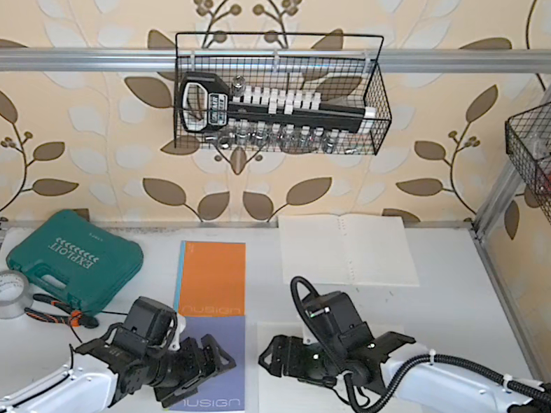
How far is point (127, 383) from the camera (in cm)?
64.8
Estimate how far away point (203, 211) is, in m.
1.247
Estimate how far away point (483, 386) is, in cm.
53.2
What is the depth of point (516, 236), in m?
1.159
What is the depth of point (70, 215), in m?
1.195
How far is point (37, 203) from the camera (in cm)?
122.1
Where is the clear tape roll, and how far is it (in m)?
(8, 293), 1.103 m
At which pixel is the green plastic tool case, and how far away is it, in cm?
(66, 257), 110.6 cm
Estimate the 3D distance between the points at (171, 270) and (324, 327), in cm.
48.8
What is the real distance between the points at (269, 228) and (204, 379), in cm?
56.7
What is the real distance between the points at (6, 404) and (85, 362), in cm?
14.1
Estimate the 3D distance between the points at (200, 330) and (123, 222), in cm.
38.6
